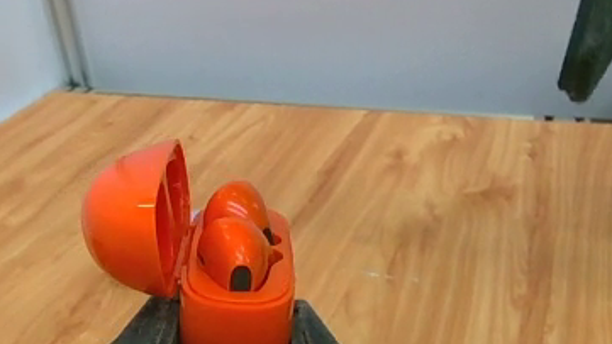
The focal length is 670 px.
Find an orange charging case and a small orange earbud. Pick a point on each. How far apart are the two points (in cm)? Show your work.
Orange charging case: pixel (143, 227), depth: about 11.0 cm
Small orange earbud: pixel (233, 248), depth: about 11.6 cm
Offset in the image plane: about 1.5 cm
Depth offset = 11.6 - 11.0 = 0.6 cm
Distance = sqrt(offset in the image plane^2 + depth offset^2) = sqrt(1.5^2 + 0.6^2) = 1.6 cm
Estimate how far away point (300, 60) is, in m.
0.842
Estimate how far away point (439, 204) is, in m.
0.555
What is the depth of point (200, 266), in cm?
11.8
